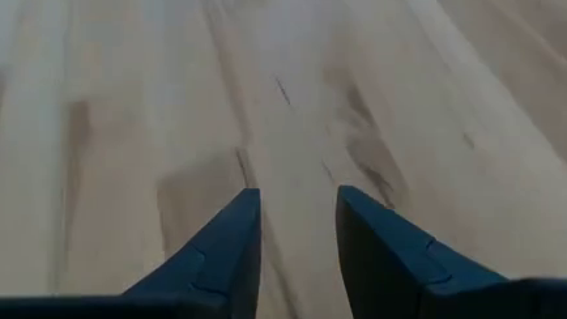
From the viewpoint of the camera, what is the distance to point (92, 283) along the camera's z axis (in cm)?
16.5

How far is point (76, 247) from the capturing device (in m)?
0.174

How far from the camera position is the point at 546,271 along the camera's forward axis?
0.124 m

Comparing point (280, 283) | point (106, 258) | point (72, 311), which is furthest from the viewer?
point (106, 258)

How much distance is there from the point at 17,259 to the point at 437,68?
7.51 inches

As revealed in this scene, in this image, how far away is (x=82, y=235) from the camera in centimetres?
17.6

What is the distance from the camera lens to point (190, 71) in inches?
7.84

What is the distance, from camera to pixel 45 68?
0.235m

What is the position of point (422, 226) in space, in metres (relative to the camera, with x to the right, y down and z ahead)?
(0.044, 0.021, 0.139)

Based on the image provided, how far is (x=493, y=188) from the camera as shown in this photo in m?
0.137

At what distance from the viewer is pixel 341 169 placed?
155 millimetres

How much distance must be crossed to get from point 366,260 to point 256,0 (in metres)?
0.161

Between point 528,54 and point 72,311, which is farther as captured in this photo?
point 528,54

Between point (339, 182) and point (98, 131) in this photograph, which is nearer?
point (339, 182)

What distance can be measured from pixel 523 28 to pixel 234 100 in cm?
11.4

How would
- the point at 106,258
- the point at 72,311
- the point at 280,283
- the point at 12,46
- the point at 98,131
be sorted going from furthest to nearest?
the point at 12,46
the point at 98,131
the point at 106,258
the point at 280,283
the point at 72,311

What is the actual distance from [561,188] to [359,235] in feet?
0.268

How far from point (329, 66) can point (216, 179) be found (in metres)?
0.066

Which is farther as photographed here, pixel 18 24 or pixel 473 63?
pixel 18 24

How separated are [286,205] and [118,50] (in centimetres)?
13.6

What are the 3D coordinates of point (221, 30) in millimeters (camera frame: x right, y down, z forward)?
(-31, -63, 205)

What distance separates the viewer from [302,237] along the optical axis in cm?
14.8

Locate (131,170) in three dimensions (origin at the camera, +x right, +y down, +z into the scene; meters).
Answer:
(-0.067, 0.005, 0.183)
